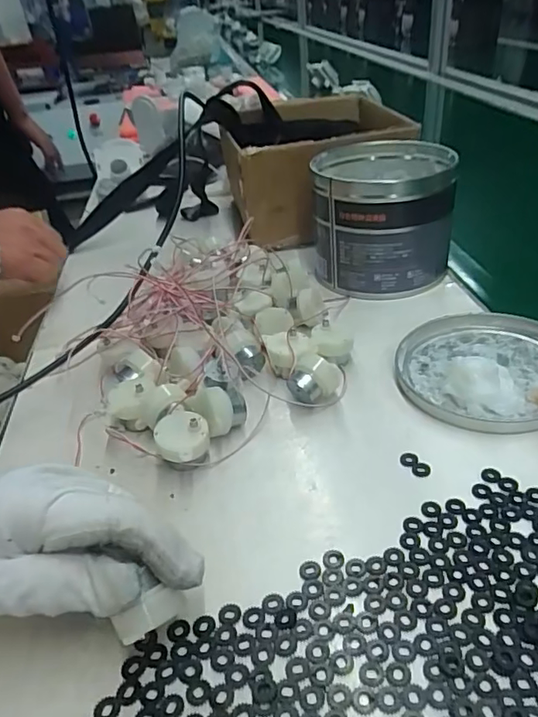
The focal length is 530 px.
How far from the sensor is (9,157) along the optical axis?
55.54 inches

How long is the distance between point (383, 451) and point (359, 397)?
6.0 cm

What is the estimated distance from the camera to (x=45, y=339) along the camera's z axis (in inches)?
18.98

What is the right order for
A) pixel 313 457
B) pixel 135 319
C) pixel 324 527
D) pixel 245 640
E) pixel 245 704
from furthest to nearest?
pixel 135 319, pixel 313 457, pixel 324 527, pixel 245 640, pixel 245 704

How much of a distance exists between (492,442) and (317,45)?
8.863ft

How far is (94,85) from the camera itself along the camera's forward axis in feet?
5.620

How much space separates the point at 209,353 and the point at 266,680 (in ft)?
0.713

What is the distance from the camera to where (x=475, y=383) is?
340 millimetres

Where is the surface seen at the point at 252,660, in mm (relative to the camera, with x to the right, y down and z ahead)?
(-6, 135, 220)

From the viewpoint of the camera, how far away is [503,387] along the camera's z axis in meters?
0.335

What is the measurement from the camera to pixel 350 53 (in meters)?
2.322

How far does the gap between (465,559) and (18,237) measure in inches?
17.80

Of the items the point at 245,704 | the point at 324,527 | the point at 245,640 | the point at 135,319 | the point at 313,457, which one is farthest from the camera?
the point at 135,319

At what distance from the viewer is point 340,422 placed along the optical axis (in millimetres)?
350

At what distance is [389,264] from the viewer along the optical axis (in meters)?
0.459

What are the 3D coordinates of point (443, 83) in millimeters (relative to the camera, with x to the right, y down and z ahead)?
(480, -728, 1470)

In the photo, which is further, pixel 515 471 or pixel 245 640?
pixel 515 471

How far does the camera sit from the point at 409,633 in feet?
0.723

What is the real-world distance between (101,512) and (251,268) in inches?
12.55

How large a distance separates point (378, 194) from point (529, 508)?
0.886ft

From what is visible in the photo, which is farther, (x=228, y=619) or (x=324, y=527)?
(x=324, y=527)

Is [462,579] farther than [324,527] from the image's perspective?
No

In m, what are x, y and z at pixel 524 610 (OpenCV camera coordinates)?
(0.117, 0.116, 0.220)
